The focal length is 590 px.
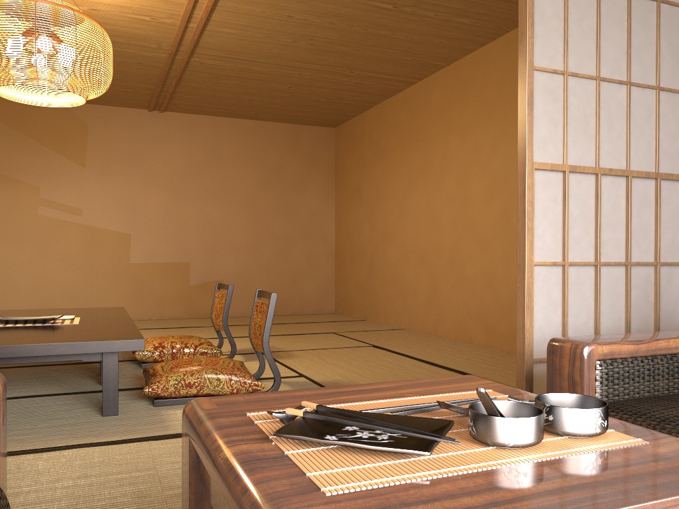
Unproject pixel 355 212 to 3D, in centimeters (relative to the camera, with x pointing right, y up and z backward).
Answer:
(19, 67, -731)

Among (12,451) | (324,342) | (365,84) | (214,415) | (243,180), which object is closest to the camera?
(214,415)

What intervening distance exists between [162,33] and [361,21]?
1.58 meters

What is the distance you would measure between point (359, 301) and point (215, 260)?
1.86m

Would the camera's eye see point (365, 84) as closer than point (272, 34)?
No

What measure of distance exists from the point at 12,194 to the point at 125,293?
1.61 meters

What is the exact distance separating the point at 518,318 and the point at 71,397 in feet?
7.70

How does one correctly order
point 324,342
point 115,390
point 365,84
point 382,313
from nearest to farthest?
1. point 115,390
2. point 324,342
3. point 365,84
4. point 382,313

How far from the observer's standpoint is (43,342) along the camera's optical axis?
8.19 ft

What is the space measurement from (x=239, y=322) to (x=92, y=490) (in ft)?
16.3

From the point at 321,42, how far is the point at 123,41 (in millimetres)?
1620

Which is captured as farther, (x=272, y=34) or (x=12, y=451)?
(x=272, y=34)

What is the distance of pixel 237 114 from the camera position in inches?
283

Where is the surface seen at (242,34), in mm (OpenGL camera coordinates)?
(-768, 1836, -4647)

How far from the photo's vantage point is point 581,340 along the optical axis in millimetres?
1343

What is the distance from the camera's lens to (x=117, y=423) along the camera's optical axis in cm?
255

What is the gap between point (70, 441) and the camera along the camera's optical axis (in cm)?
229

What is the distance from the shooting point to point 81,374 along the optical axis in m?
3.64

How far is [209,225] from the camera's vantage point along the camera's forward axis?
23.9 feet

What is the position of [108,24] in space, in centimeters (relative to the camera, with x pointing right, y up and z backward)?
(-176, 184, -447)

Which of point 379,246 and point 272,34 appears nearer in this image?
point 272,34

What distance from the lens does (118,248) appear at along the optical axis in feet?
22.5

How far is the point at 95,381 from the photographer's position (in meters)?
3.44
